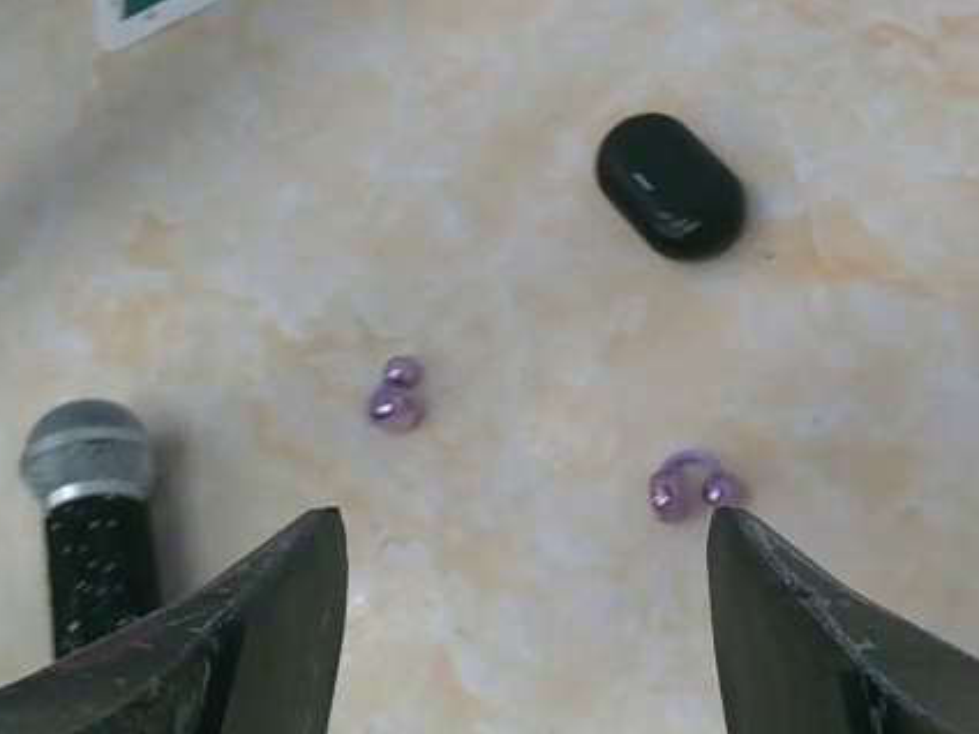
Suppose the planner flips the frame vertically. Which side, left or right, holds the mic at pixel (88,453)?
left
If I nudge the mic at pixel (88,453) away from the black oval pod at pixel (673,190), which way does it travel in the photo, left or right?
left
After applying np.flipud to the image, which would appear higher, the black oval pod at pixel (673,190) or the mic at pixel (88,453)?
the mic
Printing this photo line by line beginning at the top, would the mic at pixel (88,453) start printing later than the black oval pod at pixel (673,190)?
yes
